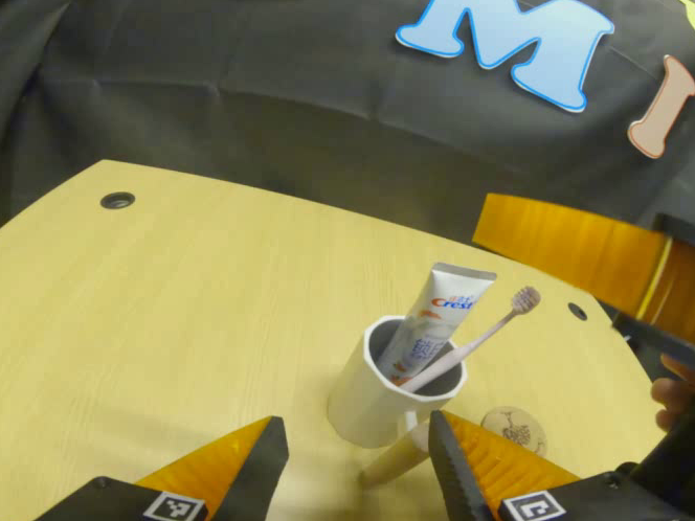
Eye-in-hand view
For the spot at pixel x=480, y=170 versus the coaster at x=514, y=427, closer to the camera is the coaster at x=514, y=427.
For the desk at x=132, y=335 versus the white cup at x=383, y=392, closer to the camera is the white cup.
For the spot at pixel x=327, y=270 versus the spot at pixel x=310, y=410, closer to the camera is the spot at pixel x=310, y=410.
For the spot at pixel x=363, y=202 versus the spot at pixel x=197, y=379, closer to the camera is the spot at pixel x=197, y=379.
